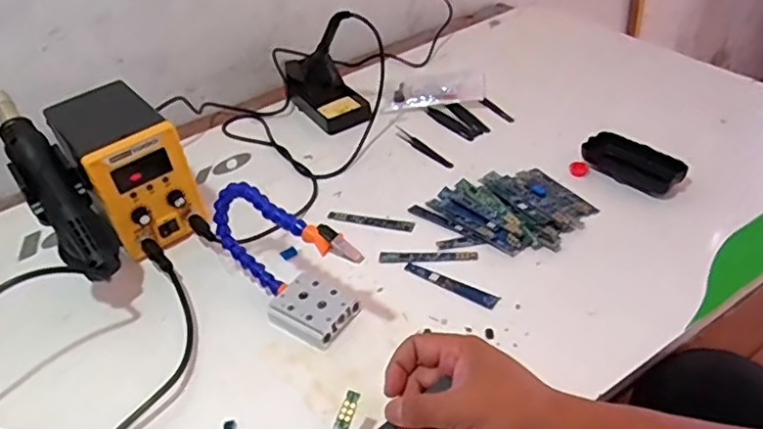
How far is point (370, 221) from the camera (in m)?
0.683
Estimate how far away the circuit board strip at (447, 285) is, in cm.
59.6
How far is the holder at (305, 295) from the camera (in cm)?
57.7
